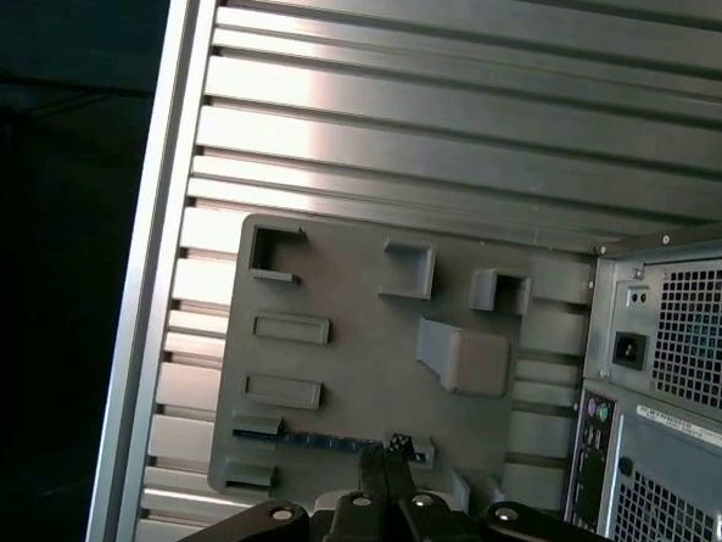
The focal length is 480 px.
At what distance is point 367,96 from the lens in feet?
1.232

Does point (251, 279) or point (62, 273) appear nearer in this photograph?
point (251, 279)

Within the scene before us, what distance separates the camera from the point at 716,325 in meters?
0.259

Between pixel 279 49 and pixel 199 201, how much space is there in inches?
5.29

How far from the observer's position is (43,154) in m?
1.167

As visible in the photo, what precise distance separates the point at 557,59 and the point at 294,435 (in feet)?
1.152

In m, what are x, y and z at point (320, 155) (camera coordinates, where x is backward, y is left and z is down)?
(-0.372, 0.031, -0.089)

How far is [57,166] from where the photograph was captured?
116.7 cm

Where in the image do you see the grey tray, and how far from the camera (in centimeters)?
(365, 346), 35.9 centimeters

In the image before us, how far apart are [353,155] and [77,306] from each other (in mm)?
1053

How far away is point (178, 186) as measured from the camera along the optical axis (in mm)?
367

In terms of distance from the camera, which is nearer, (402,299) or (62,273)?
(402,299)

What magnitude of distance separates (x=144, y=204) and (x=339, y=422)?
222 millimetres

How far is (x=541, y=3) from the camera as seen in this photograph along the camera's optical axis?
15.04 inches

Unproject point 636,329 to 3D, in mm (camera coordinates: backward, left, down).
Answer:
(-331, -188, 40)

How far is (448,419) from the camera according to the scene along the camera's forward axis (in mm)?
359

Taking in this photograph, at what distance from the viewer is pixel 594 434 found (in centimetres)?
33.4

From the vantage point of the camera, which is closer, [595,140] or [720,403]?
[720,403]
